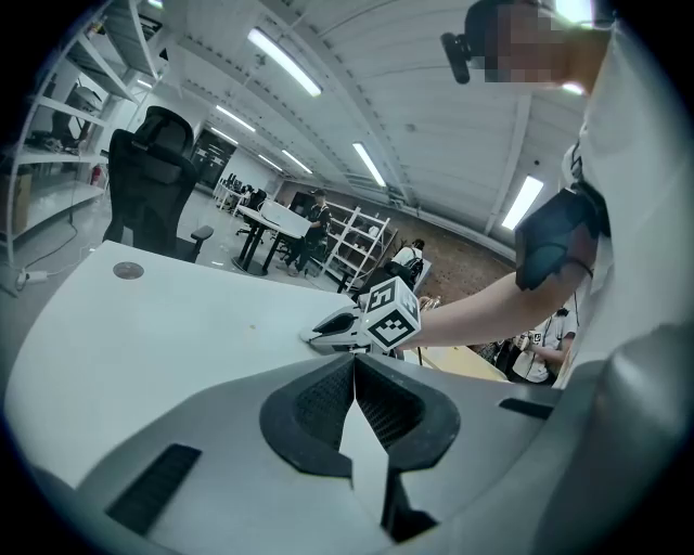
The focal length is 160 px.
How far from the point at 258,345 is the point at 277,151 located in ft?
19.770

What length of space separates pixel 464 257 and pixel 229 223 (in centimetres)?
558.4

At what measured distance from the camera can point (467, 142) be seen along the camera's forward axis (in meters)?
1.428

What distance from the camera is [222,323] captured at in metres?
0.225

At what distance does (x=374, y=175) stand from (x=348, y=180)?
157.8cm

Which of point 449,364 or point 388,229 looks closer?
point 449,364

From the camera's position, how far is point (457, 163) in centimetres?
187.8

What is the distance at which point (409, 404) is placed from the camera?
0.061 metres

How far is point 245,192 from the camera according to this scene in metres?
4.333

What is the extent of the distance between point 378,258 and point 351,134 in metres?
2.612

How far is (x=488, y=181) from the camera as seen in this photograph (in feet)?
5.823

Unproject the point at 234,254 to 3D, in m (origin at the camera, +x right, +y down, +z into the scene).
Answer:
(-1.831, -0.347, 2.271)

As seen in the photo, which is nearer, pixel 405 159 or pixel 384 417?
pixel 384 417

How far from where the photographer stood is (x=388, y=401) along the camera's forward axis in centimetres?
7.3

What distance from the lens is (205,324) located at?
0.199 meters

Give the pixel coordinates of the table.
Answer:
(163,336)

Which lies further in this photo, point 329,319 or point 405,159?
point 405,159

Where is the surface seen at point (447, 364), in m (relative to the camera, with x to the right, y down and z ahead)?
(0.398, 0.366, 0.569)
